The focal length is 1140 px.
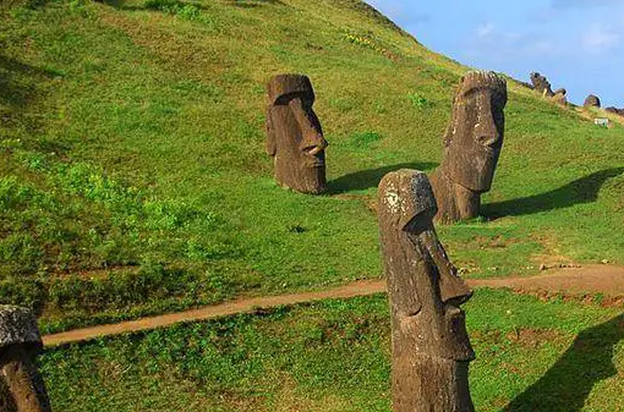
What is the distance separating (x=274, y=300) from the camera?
2518 cm

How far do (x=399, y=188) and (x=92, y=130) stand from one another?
1997 centimetres

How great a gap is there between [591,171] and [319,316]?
51.8 ft

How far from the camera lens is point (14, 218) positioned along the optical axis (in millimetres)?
27234

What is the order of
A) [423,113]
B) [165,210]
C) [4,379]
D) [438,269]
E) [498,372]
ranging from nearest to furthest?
[4,379]
[438,269]
[498,372]
[165,210]
[423,113]

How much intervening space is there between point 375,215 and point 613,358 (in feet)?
38.8

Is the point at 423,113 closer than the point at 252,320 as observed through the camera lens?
No

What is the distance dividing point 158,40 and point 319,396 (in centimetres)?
2782

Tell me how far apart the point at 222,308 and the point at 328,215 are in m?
7.90

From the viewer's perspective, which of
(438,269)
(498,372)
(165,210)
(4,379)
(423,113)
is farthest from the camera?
(423,113)

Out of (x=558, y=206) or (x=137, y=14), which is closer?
(x=558, y=206)

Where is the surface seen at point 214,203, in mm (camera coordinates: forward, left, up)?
(31513, 2650, 69)

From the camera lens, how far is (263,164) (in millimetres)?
36615

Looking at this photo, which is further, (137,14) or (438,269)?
(137,14)

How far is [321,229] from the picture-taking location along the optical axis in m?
30.5

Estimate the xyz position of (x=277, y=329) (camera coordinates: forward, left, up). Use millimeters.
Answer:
(23732, 714, -2562)

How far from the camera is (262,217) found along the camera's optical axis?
3093cm

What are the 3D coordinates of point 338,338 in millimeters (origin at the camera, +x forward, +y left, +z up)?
(23637, -550, -2742)

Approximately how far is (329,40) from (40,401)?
4144 centimetres

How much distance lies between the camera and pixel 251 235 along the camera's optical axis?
29.3 meters

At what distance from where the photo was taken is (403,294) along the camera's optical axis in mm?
18948

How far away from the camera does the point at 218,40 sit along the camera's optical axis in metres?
48.4

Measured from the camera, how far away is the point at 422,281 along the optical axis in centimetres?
1870
